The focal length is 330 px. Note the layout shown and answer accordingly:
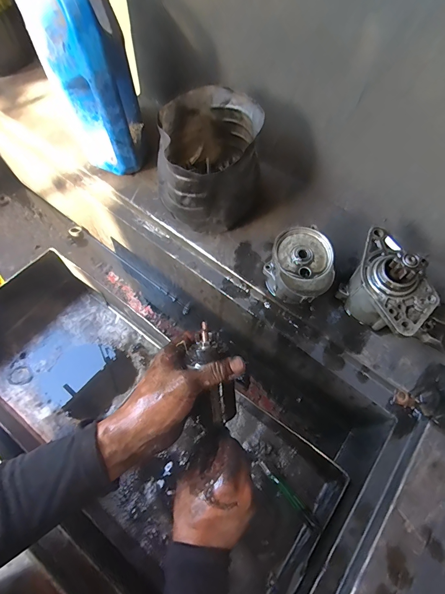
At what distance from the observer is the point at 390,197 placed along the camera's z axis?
53.2 centimetres

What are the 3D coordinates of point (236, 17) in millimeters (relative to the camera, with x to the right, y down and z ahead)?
(21, -412, 493)

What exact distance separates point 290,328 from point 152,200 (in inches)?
13.43

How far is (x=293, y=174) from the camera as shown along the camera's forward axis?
58.6 cm

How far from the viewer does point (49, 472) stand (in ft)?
0.962

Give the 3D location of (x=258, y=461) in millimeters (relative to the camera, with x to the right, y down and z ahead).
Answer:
(62, 285, 579)

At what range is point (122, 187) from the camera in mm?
636

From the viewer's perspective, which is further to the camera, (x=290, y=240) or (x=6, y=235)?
(x=6, y=235)

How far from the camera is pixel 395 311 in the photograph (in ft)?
1.449

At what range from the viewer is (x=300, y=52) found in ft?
1.533

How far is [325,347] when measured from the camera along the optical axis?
1.739 feet

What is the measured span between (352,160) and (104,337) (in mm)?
570

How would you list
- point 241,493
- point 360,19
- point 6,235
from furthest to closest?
point 6,235 > point 360,19 > point 241,493

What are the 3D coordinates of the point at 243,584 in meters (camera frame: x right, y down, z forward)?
(0.031, 0.433, 0.504)

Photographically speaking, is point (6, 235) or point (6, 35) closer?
point (6, 35)

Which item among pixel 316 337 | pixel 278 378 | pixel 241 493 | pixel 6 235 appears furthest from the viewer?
pixel 6 235

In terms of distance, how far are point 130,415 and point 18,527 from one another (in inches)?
4.72

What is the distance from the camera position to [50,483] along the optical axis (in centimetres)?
29.0

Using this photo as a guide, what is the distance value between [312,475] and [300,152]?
550mm

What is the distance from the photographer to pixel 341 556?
40.9 centimetres

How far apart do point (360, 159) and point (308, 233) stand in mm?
141

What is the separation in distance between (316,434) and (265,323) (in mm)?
271

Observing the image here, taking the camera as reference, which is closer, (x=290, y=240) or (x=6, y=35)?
(x=290, y=240)
